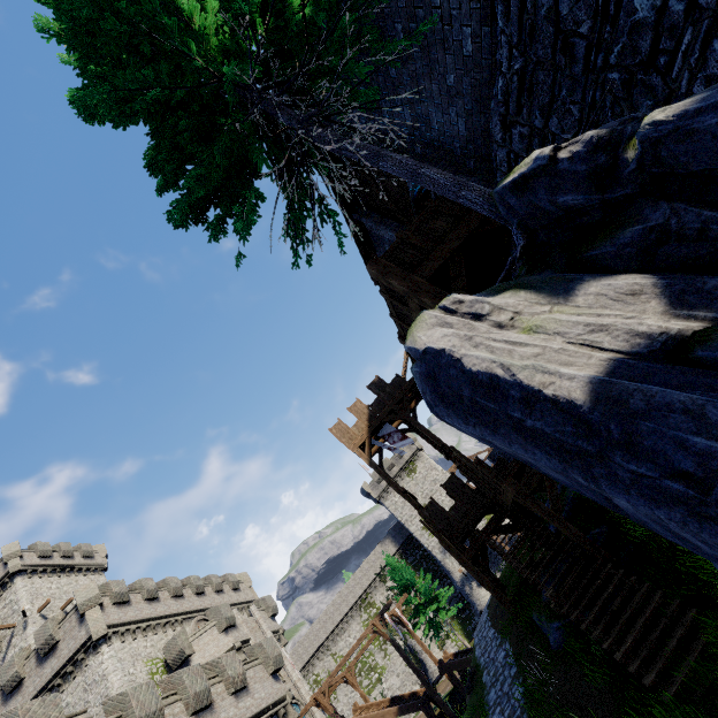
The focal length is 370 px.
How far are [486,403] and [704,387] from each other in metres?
1.29

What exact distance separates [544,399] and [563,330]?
64 cm

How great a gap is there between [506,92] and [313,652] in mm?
64519

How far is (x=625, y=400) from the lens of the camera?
206cm

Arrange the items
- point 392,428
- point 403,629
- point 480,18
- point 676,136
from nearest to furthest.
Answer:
point 676,136
point 480,18
point 392,428
point 403,629

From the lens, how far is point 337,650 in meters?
50.9

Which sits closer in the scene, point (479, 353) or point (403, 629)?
point (479, 353)

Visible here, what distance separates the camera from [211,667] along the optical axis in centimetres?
1986

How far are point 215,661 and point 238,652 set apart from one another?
10.9 meters

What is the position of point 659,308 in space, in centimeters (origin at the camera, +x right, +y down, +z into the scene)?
(206, -34, 251)

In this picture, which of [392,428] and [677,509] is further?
[392,428]

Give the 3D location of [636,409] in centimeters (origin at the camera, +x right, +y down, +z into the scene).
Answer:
(152, 27, 201)

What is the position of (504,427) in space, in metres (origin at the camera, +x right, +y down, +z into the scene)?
(1.15, 0.54, 2.91)

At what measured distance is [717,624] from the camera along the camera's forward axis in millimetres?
6748

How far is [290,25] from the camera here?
5394mm

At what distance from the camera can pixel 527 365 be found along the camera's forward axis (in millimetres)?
2585

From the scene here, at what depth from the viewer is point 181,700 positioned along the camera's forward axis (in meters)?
16.9

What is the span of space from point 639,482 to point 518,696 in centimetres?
1446

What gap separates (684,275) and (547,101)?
4.43 metres

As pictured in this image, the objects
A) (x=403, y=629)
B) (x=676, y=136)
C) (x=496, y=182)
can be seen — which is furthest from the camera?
(x=403, y=629)

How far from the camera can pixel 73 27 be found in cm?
529

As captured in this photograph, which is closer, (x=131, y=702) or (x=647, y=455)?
(x=647, y=455)

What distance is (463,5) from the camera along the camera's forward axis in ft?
19.0
